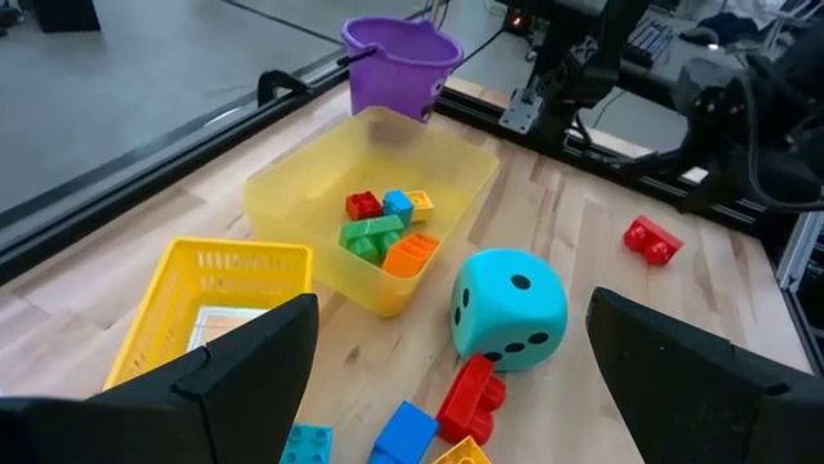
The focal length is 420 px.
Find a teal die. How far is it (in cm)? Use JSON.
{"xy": [507, 317], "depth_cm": 32.2}
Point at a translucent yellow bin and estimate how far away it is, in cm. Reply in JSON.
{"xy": [381, 154], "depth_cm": 58.2}
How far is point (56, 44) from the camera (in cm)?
240.6
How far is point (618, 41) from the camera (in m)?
0.560
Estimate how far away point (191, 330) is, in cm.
33.9
